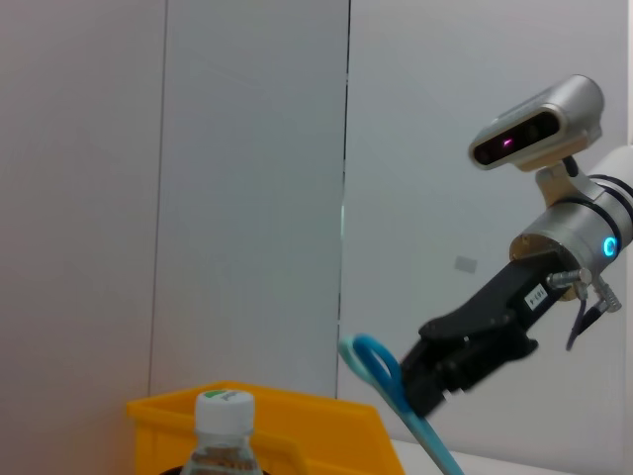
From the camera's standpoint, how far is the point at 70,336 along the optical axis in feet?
1.723

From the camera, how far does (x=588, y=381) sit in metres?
0.788

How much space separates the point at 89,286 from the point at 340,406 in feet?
0.847

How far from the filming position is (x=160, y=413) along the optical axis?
20.56 inches

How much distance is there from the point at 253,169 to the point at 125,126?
20.9 centimetres

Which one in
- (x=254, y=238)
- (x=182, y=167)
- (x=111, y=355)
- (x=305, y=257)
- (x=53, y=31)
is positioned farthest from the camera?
(x=305, y=257)

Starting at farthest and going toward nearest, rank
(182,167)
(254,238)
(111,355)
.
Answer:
(254,238) > (182,167) > (111,355)

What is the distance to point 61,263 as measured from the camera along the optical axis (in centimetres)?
51.6

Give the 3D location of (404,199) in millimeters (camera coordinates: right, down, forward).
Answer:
(144, -63, 918)

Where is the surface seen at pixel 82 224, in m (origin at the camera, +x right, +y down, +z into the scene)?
(-0.200, -0.014, 0.534)

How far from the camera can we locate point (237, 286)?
0.731 meters

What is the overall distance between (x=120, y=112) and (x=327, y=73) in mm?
425

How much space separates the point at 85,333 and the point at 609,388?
63.7 centimetres

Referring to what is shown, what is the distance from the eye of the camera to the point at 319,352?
0.912m

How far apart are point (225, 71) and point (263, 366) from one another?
371 mm

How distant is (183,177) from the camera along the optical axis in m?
0.647

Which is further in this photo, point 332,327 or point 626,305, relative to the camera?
point 332,327

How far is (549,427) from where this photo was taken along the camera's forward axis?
2.647 ft

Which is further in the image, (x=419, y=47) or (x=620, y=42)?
(x=419, y=47)

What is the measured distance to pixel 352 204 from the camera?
957 mm

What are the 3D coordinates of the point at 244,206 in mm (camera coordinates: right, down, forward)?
(-80, -42, 743)

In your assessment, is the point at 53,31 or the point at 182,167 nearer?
the point at 53,31

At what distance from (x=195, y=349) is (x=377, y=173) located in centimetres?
42.3
